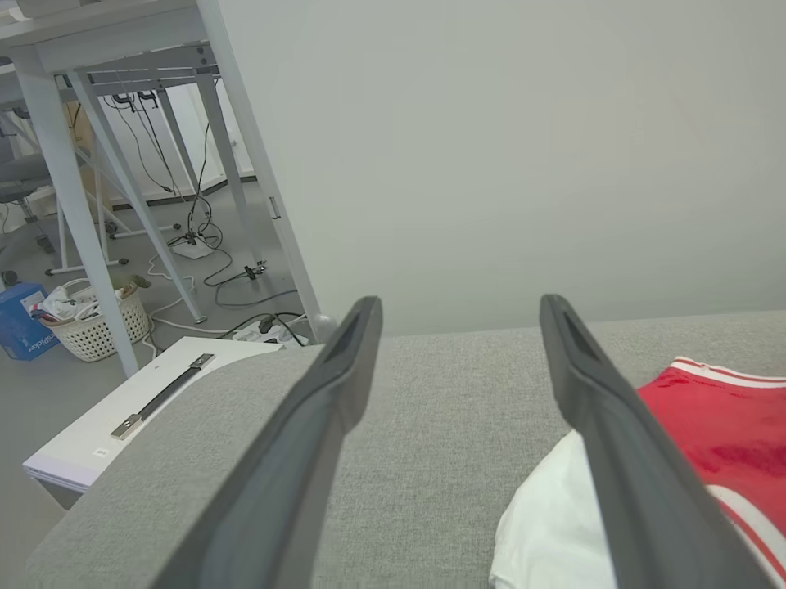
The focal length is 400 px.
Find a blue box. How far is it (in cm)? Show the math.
Pixel: (24, 336)
Edges: (5, 290), (39, 354)
Size in pixels = sqrt((39 - 5)^2 + (354 - 290)^2) = 72 px
Actual size: about 21.0 cm
Distance from the camera = focal length * actual size / size in pixels = 400 * 21.0 / 72 = 116.7 cm
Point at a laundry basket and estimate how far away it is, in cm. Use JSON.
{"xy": [83, 334], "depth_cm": 106.4}
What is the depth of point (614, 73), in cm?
45.3
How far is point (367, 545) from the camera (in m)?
0.217
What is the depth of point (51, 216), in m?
1.930
